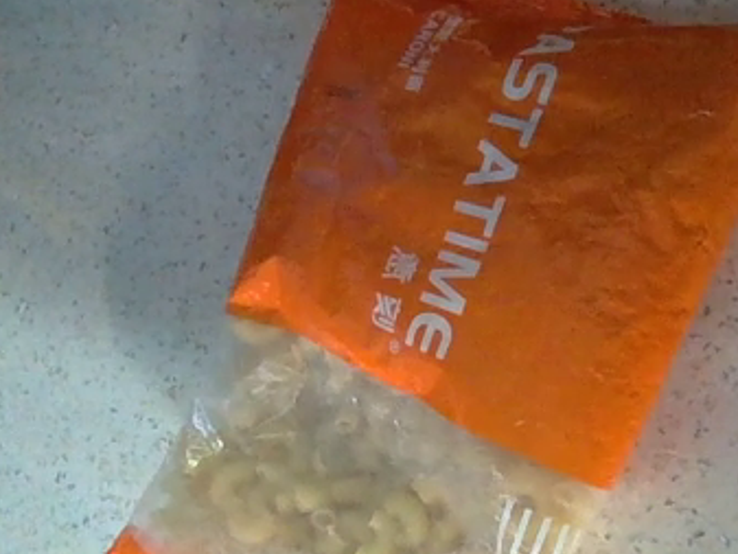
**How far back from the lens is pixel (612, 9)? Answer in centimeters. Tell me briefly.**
About 29.5 cm from the camera.

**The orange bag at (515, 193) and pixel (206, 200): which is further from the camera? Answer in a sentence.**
That's pixel (206, 200).

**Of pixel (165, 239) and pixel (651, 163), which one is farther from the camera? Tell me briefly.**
pixel (165, 239)

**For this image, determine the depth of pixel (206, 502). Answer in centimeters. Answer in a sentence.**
It's 32.6 cm away.

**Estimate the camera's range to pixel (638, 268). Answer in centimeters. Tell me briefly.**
Roughly 24.3 cm from the viewpoint.

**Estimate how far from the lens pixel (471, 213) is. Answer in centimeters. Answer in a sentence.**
I'd estimate 26.4 cm.

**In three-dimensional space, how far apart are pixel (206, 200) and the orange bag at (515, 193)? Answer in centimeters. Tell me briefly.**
About 18.7 cm apart.

